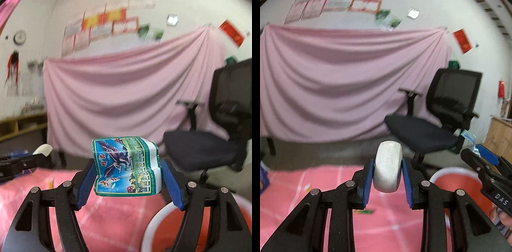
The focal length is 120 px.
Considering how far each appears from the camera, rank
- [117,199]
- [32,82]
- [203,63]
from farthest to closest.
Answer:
[32,82] → [203,63] → [117,199]

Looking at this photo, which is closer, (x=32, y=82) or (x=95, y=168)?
(x=95, y=168)

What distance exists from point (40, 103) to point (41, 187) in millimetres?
1219

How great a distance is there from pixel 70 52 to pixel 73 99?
0.595m

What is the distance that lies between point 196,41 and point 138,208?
1.270 meters

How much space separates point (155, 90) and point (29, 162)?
3.057ft

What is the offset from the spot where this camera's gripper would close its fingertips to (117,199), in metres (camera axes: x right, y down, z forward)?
(-0.024, 0.135, 0.119)

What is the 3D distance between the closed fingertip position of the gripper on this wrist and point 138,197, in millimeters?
187

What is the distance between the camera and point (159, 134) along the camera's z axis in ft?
3.113

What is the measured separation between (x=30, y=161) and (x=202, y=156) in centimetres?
49.2

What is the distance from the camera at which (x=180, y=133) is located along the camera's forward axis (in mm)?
699

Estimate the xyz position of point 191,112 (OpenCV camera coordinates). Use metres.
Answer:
(0.482, -0.098, 0.777)

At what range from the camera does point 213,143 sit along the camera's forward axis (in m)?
0.478

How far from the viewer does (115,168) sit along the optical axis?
10.3cm

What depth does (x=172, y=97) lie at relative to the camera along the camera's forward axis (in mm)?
906

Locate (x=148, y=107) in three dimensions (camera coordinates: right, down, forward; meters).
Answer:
(0.178, -0.153, 0.951)

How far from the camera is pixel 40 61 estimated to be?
1.138 metres

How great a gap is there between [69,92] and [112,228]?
1.176 m

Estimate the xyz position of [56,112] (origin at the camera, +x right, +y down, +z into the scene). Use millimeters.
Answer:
(-726, -150, 1098)

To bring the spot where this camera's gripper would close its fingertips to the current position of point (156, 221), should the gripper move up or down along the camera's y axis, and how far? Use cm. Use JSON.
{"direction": "down", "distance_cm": 15.8}

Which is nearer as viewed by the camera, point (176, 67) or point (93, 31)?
point (176, 67)

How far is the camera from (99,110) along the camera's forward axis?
1.032 metres

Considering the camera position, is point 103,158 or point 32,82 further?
point 32,82

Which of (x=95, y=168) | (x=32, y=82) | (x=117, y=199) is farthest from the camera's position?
(x=32, y=82)

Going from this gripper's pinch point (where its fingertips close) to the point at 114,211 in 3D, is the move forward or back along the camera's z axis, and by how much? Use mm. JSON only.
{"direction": "forward", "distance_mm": 78}

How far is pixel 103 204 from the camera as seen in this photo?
227 millimetres

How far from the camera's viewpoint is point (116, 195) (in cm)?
9.2
